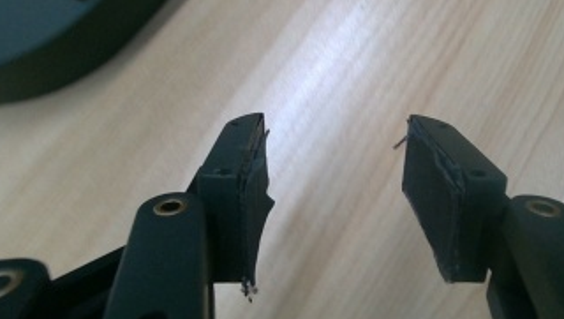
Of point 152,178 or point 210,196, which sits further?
point 152,178

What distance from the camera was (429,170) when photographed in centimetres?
9.0

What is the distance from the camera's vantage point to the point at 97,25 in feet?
0.534

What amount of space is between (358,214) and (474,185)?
84mm

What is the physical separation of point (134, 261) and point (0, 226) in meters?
0.138

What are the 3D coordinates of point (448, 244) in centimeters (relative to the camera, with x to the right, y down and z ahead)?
(3.6, 1.8, 8.1)

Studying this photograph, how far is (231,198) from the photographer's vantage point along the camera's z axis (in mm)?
80

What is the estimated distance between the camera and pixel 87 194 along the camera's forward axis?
0.166m

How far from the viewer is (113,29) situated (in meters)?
0.171

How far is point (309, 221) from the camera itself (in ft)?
0.514

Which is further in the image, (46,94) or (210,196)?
(46,94)

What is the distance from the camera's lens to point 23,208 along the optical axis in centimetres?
16.7

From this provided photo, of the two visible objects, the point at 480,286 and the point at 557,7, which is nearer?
the point at 480,286

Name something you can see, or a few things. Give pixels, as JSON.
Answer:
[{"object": "tray", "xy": [29, 37]}]

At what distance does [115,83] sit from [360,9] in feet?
0.386

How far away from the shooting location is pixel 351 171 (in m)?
0.160

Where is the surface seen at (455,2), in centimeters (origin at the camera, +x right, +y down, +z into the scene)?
(8.3, -7.5, 17.4)

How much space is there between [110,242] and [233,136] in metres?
0.095
